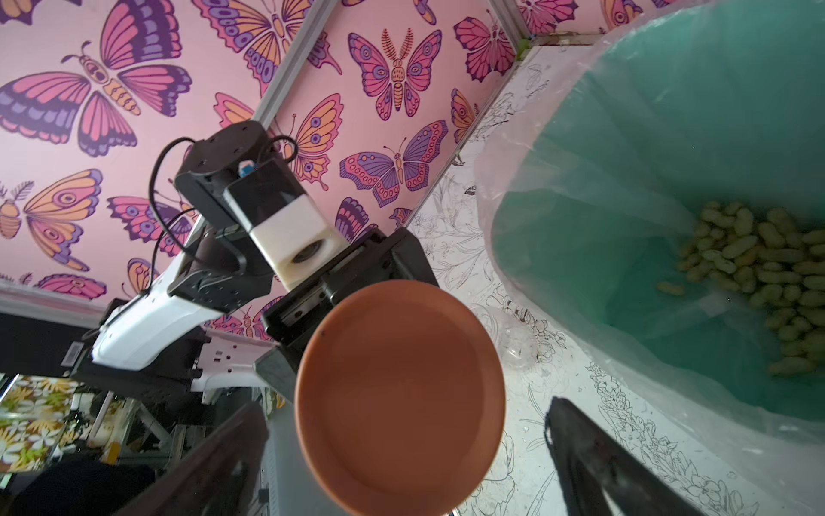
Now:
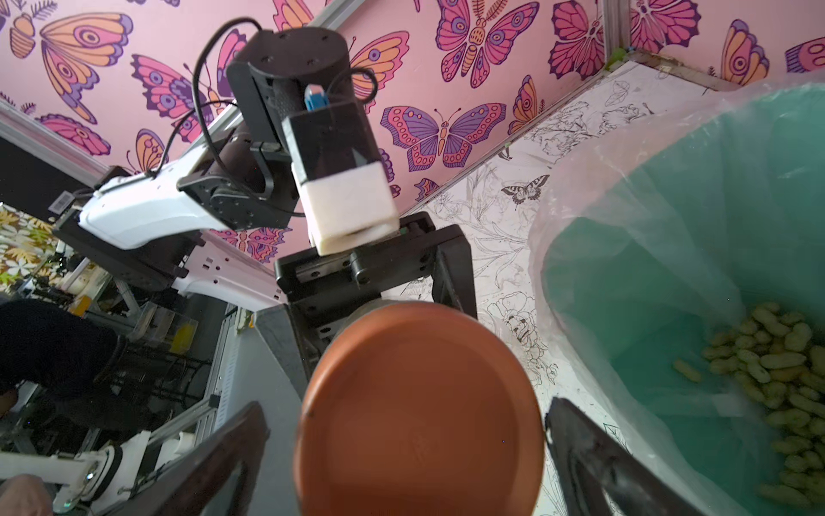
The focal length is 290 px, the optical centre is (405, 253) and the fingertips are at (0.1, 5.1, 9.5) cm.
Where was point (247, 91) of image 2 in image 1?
[196, 193]
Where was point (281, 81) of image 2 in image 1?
[217, 174]
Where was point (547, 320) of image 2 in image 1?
[508, 287]
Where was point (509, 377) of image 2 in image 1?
[455, 314]
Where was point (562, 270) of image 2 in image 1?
[509, 241]
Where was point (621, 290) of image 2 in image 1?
[574, 240]
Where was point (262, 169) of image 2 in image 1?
[231, 250]
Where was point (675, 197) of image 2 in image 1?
[579, 147]
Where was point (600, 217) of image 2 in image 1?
[522, 187]
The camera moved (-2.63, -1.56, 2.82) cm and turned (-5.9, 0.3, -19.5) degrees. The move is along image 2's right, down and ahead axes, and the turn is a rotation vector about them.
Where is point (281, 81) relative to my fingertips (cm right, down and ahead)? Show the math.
In image 1: (217, 174)
Lens distortion: small, but non-square pixels can throw off triangulation
Depth ≈ 15.5 cm
Right of the camera ≈ -6.6 cm
Down from the camera ≈ -8.5 cm
Offset = (right, down, depth) − fingertips = (-6.6, -8.5, 15.5) − (0.1, 5.1, 9.5) = (-6.7, -13.6, 6.0) cm
Between the fingers? no
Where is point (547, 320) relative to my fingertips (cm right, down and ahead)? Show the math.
In image 1: (508, 287)
Lens distortion: small
With the camera's turn undone = (508, 287) rotated by (5.9, -0.3, 19.5) degrees = (493, 289)
Disparity in x = 493 − 547 = -54 px
Pixels from centre = 493 − 405 = 88 px
Depth = (focal length × move right − pixels from centre × move ahead) / disparity = (290 × (-2.63) − 88 × 2.82) / (-54) = (-762.7 − 248.16) / (-54) = -1010.86 / (-54) = 18.7 cm
Right of the camera ≈ 9.2 cm
Down from the camera ≈ 4.1 cm
Offset = (right, down, depth) − fingertips = (9.2, 4.1, 18.7) − (0.1, 5.1, 9.5) = (9.1, -1.0, 9.2) cm
Between the fingers? no
